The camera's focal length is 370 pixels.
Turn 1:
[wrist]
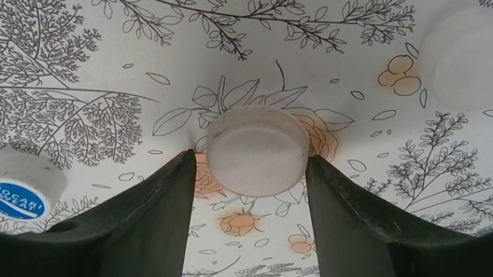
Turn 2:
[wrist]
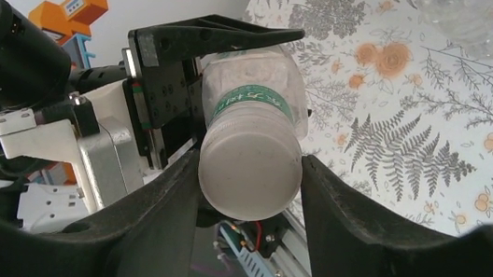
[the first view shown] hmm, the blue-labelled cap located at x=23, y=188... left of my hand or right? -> Left
